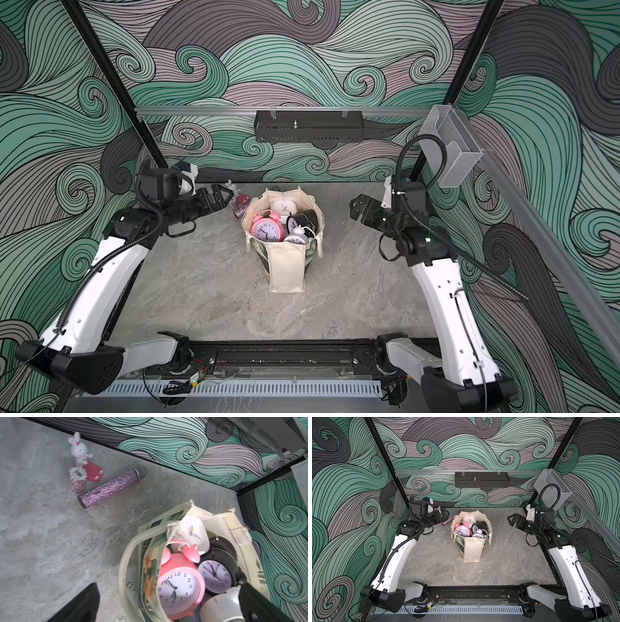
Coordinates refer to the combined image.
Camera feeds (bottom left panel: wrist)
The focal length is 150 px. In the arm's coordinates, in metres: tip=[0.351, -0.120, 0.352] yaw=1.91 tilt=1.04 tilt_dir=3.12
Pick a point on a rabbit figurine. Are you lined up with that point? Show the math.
Rabbit figurine: at (78, 448)
Spot straight below the gripper: (95, 585)
Gap right in the image ≈ -0.114 m
Gap up in the image ≈ 0.295 m
Image right, in the arm's axes = (cos(yaw), sin(yaw)) = (cos(1.91), sin(1.91)) = (-0.333, 0.943)
Image up, in the arm's axes = (-sin(yaw), cos(yaw)) = (-0.943, -0.333)
Move = gap right × image right + gap up × image up = -0.114 × (-0.333, 0.943) + 0.295 × (-0.943, -0.333) = (-0.240, -0.206) m
Target = tip + move = (0.351, -0.120) + (-0.240, -0.206) = (0.111, -0.326) m
Distance to move = √((-0.240)² + (-0.206)²) = 0.316 m
Lined up (within 0.02 m)? 0.316 ≥ 0.02, so no
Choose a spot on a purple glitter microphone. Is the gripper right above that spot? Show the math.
Purple glitter microphone: at (110, 488)
Spot straight below the gripper: (95, 585)
Gap right in the image ≈ -0.015 m (measured in the arm's xy plane; from this camera angle, the point appears right of the landing spot)
Gap up in the image ≈ 0.242 m
Image right, in the arm's axes = (cos(yaw), sin(yaw)) = (cos(1.91), sin(1.91)) = (-0.333, 0.943)
Image up, in the arm's axes = (-sin(yaw), cos(yaw)) = (-0.943, -0.333)
Move = gap right × image right + gap up × image up = -0.015 × (-0.333, 0.943) + 0.242 × (-0.943, -0.333) = (-0.223, -0.095) m
Target = tip + move = (0.351, -0.120) + (-0.223, -0.095) = (0.128, -0.215) m
Distance to move = √((-0.223)² + (-0.095)²) = 0.242 m
Lined up (within 0.02 m)? 0.242 ≥ 0.02, so no
